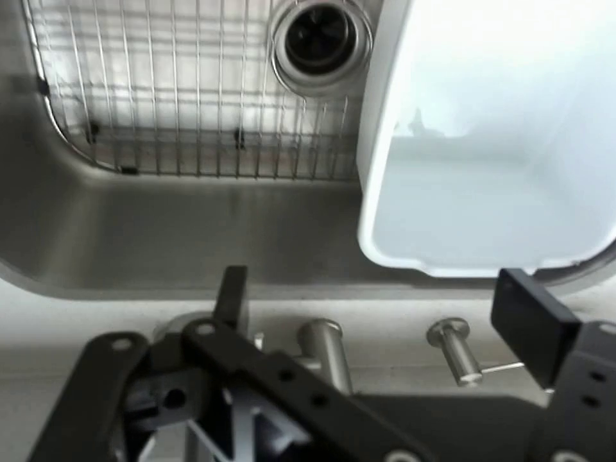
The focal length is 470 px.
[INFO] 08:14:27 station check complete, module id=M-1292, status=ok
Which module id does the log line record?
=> The log line records module id M-1292.
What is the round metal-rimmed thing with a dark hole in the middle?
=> It is the sink's drain.
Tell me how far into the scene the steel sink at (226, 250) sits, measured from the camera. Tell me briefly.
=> Around 56.4 centimeters.
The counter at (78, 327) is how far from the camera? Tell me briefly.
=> Roughly 49.0 centimeters from the viewpoint.
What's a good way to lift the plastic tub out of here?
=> Grip it by its rim and keep it level in case there is water inside.
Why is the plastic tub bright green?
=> It's actually white.
